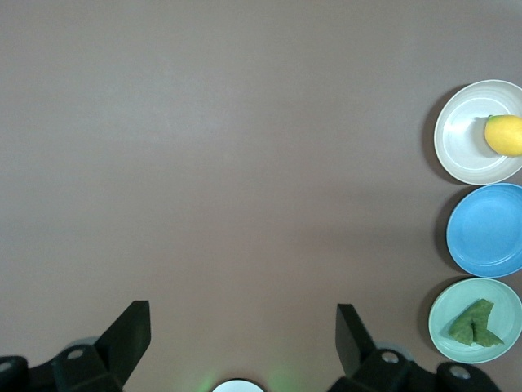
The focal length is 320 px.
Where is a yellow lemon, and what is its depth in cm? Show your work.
Position in the image: (502, 132)
Opposite edges: (503, 115), (503, 154)
Size in the image = 154 − 115 = 39 px
Actual size ≈ 7.2 cm
Distance = focal length × actual size ÷ size in the image = 320 × 7.2 ÷ 39 = 59.1 cm
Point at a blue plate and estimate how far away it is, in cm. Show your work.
Position in the image: (484, 224)
Opposite edges: (484, 186), (484, 277)
Size in the image = 277 − 186 = 91 px
Actual size ≈ 19.0 cm
Distance = focal length × actual size ÷ size in the image = 320 × 19.0 ÷ 91 = 66.8 cm
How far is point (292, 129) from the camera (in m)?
0.626
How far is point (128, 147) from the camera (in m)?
0.635
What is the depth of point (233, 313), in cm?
69.1
